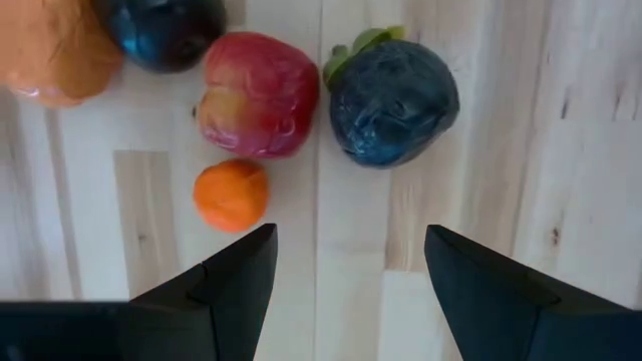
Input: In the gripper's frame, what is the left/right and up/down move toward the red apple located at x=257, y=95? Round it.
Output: Left by 4 cm, up by 4 cm.
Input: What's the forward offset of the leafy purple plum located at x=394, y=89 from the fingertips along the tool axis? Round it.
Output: 5 cm.
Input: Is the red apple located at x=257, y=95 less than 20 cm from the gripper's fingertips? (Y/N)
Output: Y.
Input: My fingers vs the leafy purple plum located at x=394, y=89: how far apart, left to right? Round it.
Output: Right by 2 cm.
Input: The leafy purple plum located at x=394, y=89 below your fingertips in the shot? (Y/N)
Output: N.
